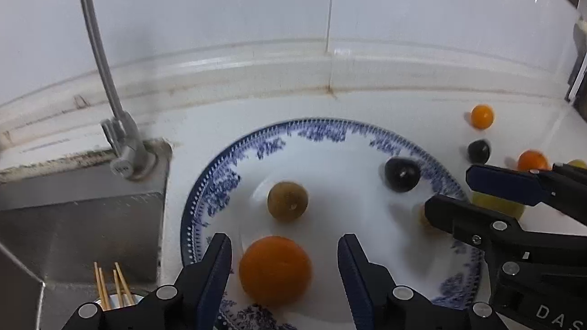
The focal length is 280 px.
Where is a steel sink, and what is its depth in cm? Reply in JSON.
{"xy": [61, 225], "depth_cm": 20.2}
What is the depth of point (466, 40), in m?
0.32
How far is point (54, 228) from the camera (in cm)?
19.9
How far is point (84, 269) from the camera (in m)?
0.17
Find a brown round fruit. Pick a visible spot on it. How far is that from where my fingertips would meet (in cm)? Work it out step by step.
Where the fingertips would meet: at (283, 242), depth ~ 13.1 cm
Brown round fruit: at (288, 201), depth ~ 18.1 cm
Ahead = object depth - fingertip depth = 18.1 - 13.1 = 5.0 cm
Right of the fingertips ~ 0.3 cm
Down from the fingertips ~ -1.4 cm
Total distance = sqrt(ahead**2 + right**2 + down**2) = sqrt(5.0**2 + 0.3**2 + (-1.4)**2) = 5.2 cm
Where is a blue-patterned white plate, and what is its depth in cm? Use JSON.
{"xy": [215, 198], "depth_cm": 19.7}
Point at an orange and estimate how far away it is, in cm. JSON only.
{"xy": [275, 277], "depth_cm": 13.6}
